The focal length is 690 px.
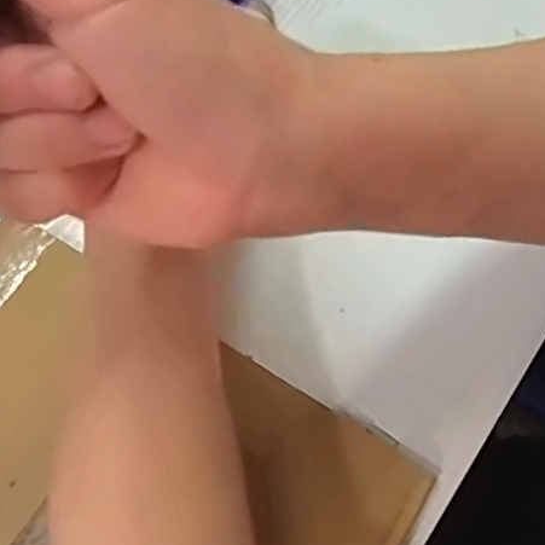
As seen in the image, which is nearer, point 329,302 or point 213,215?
point 213,215

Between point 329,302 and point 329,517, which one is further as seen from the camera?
point 329,302

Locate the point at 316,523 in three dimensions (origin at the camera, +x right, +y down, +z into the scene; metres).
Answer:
(0.018, 0.104, 0.283)

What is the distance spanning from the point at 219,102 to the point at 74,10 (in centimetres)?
3.8

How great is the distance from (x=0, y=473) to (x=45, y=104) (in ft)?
0.58

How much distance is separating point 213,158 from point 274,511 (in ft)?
0.55

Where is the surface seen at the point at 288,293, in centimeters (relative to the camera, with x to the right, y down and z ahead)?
(0.7, 0.9, 31.4)

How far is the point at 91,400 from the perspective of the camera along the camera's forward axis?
22.3 centimetres

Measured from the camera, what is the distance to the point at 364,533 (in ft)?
0.93

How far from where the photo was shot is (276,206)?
0.19 m

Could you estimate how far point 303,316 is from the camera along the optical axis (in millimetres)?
314

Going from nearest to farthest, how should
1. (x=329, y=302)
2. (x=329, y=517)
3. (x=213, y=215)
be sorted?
(x=213, y=215) < (x=329, y=517) < (x=329, y=302)

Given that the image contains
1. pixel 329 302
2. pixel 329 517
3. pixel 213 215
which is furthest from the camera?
pixel 329 302

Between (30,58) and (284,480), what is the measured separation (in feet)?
0.64

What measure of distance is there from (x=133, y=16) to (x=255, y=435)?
0.613ft

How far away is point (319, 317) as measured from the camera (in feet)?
1.03

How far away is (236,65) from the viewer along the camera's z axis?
0.17 metres

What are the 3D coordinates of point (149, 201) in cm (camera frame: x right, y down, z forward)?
(-3.4, -2.0, 19.0)

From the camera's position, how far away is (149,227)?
0.642 ft

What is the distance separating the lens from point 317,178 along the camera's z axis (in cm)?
18.9

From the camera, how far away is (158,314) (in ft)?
0.76

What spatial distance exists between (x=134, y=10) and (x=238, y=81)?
0.093 feet
